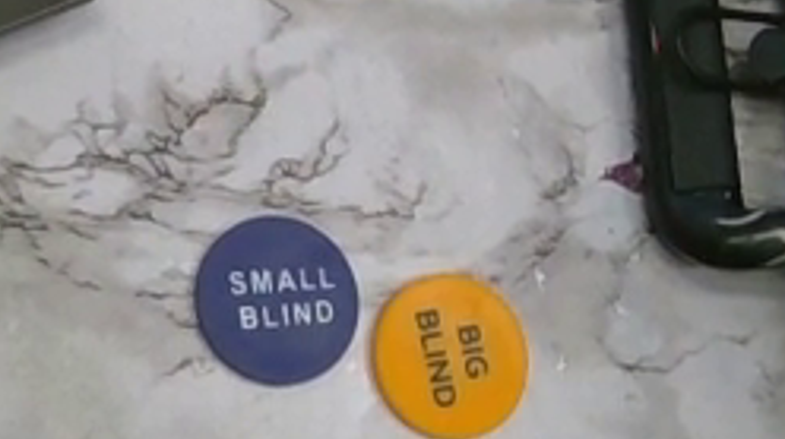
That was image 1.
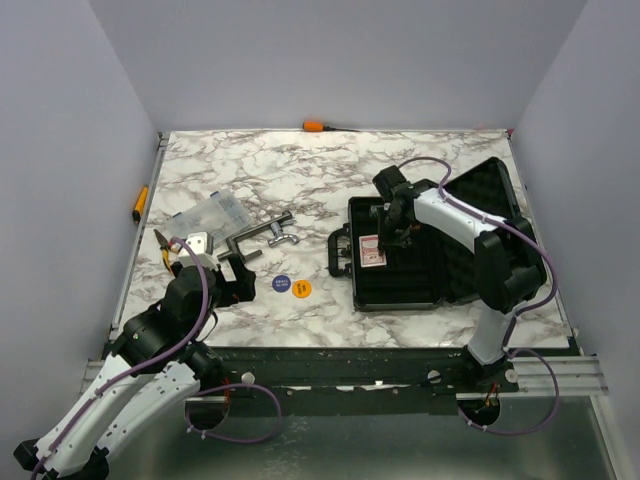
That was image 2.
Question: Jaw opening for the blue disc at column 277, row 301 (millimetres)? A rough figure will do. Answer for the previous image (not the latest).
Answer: 48 mm

